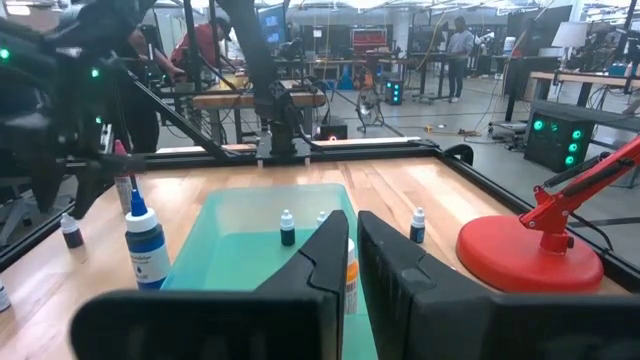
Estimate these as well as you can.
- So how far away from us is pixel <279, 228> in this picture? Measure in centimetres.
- 47.6 centimetres.
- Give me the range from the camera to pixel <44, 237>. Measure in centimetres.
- 46.9 centimetres.
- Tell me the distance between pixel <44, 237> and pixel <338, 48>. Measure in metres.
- 3.883 metres.
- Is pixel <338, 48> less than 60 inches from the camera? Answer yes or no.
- No.
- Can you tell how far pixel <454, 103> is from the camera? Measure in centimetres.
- 470.0 centimetres.
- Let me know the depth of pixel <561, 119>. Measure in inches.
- 126.5 inches.
